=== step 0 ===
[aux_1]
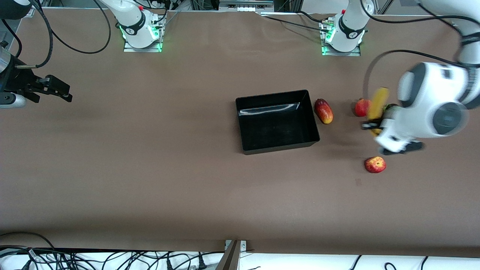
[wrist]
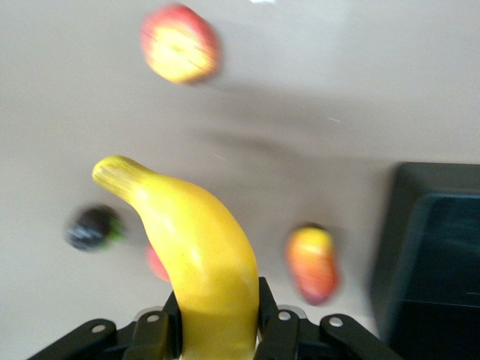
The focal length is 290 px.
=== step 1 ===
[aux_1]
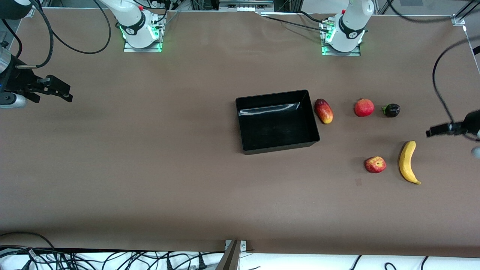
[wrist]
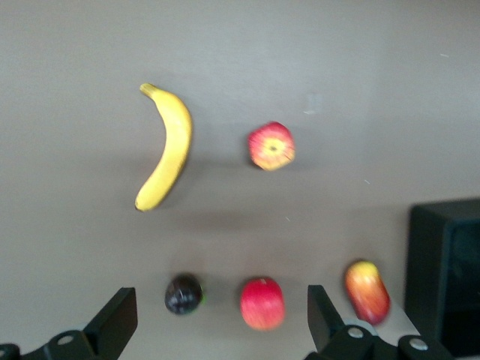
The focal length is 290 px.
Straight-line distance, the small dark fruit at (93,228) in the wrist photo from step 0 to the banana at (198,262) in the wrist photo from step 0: 13.1 inches.
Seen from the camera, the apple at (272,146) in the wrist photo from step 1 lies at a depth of 15.7 inches.
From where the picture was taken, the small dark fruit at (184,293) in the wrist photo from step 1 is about 18.1 inches away.
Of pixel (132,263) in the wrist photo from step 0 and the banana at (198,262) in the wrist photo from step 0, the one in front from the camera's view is the banana at (198,262) in the wrist photo from step 0.
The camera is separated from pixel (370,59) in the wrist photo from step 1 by 17.2 inches.
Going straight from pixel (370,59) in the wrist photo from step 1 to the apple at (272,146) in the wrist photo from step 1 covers 8.2 inches.
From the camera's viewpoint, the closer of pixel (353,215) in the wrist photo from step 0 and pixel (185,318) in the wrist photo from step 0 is pixel (185,318) in the wrist photo from step 0.
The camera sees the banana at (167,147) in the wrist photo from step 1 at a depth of 16.6 inches.
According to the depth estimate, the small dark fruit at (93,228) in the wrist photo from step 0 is 15.4 inches from the camera.
